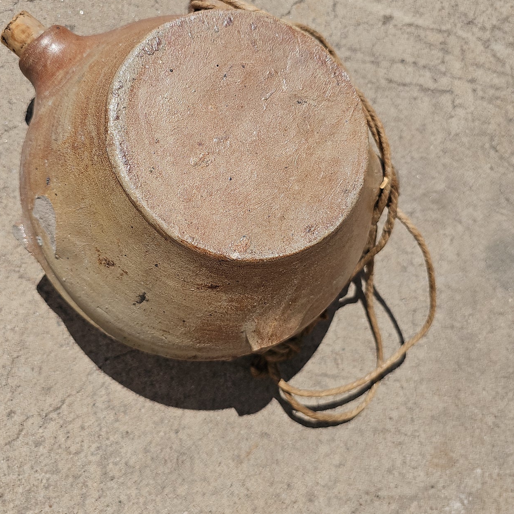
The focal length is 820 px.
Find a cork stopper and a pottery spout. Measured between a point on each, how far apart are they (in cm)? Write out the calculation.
Cork stopper: at (21, 32), depth ~ 56.3 cm
Pottery spout: at (41, 49), depth ~ 55.3 cm
Difference across the image ~ 2.1 cm
Depth difference = 56.3 - 55.3 = 1.0 cm
Straight-line distance = sqrt(difference across the image**2 + depth difference**2) = sqrt(2.1**2 + 1.0**2) = 2.3 cm
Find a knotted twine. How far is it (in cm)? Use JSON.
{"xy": [363, 264], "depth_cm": 63.9}
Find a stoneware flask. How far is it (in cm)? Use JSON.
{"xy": [193, 178], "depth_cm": 48.4}
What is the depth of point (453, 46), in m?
0.765
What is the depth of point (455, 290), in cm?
73.8
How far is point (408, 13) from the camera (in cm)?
76.3
